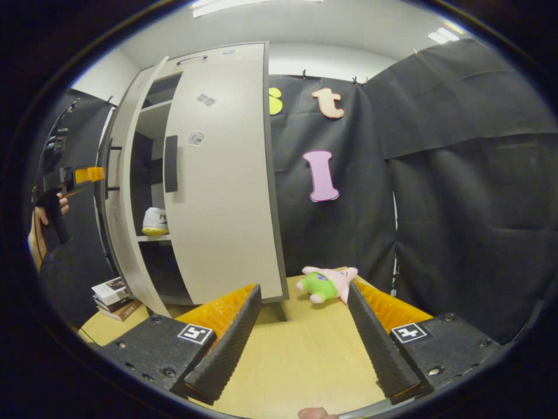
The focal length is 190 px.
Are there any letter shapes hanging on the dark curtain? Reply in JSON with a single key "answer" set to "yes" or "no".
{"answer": "yes"}
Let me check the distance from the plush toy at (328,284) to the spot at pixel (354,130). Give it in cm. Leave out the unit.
98.0
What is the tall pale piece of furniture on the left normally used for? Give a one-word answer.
Storage
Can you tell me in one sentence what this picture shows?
A wide-angle view past two black and orange gripper jaws shows a pale cabinet with a shoe inside, a pink and green plush toy on a wooden surface, and colourful letters on black curtains.
